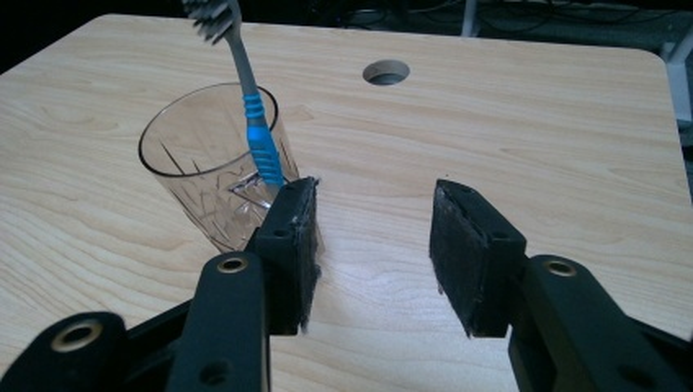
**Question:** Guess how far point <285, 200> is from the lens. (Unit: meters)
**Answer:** About 0.090 meters.

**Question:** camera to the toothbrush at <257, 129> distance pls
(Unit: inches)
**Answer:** It's 6.2 inches away.

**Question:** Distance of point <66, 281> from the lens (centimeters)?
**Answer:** It's roughly 26.3 centimeters from the lens.

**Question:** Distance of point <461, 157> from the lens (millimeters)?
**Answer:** Close to 287 millimeters.

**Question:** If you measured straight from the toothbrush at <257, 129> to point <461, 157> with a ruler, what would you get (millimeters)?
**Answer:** That's roughly 186 millimeters.

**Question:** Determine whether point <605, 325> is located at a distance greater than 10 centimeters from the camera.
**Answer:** nope

